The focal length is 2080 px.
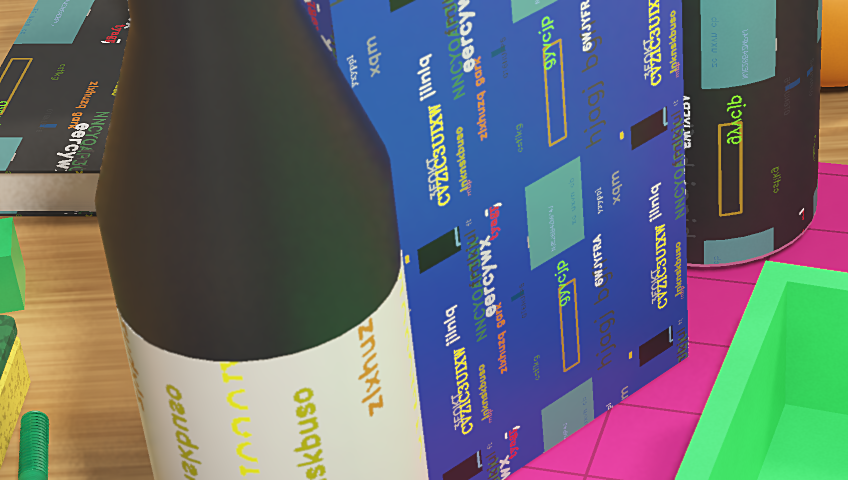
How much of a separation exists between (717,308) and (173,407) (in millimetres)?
219

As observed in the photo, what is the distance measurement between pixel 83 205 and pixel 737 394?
25.1 cm

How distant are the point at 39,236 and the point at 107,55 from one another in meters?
0.08

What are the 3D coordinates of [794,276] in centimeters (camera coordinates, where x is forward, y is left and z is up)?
(53.2, -9.5, -0.9)

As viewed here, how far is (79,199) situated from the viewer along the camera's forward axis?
660mm

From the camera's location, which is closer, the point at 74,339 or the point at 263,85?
the point at 263,85

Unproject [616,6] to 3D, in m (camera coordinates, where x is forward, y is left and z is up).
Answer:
(0.497, -0.046, 0.056)

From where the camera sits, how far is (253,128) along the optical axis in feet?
1.27

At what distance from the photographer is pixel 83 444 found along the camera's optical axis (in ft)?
1.88

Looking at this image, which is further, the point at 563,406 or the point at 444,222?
the point at 563,406

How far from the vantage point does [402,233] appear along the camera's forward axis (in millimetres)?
479

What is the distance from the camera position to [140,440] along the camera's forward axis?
0.57m

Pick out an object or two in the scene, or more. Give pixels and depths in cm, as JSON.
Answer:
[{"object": "bolt", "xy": [34, 446], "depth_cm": 55.8}]

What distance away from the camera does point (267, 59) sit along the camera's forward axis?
0.39 m

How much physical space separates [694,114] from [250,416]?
0.20 m

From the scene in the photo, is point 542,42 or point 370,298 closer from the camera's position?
point 370,298

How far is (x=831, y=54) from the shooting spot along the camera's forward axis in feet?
2.15

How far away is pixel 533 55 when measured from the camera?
484mm
